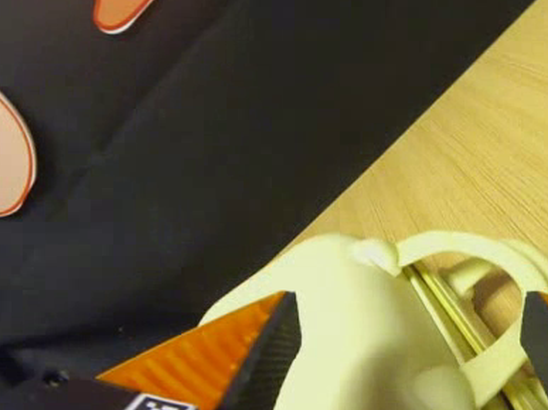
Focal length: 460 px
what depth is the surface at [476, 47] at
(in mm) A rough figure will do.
600 mm
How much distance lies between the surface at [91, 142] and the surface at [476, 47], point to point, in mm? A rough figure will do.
615 mm
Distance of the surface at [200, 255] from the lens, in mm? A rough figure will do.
780 mm
